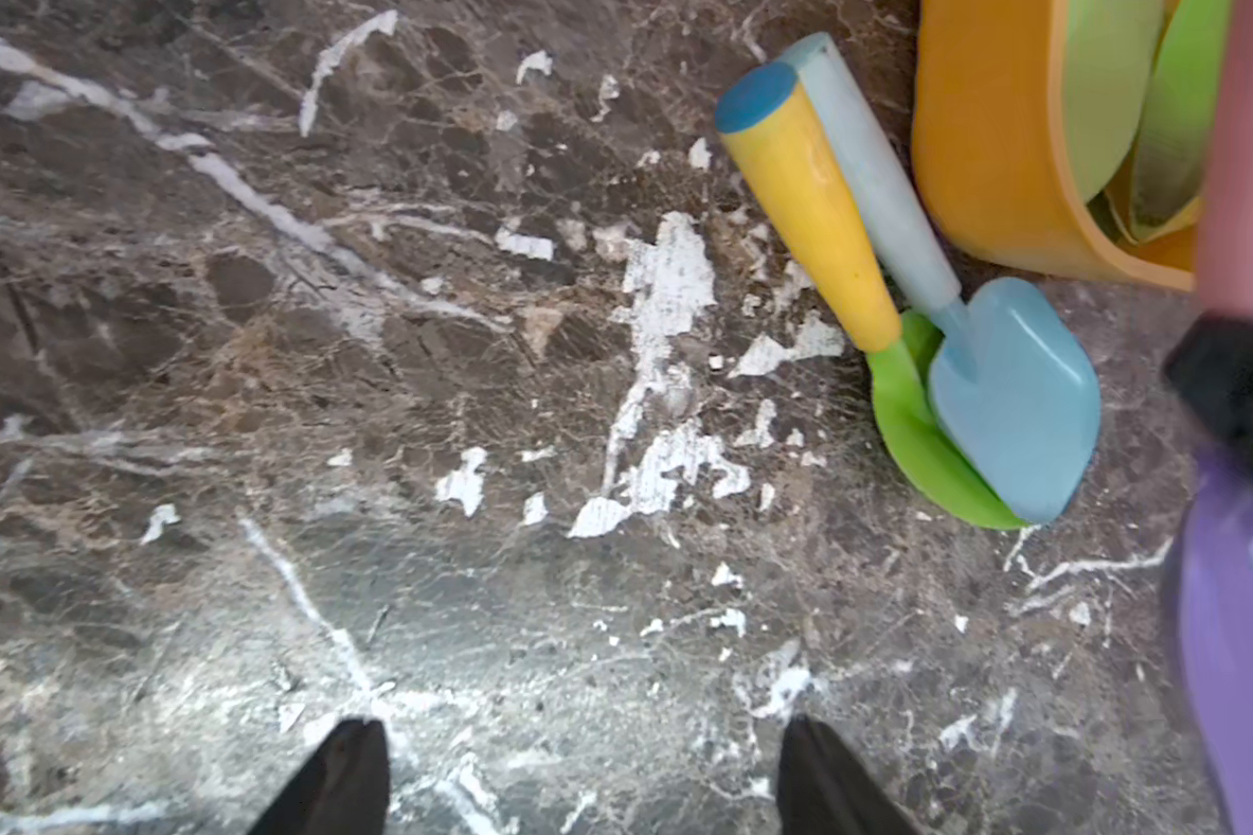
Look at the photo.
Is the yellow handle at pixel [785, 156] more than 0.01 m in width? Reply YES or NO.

YES

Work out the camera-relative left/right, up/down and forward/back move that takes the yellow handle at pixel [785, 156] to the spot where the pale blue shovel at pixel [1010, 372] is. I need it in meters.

0.111 m right / 0.058 m down / 0.080 m forward

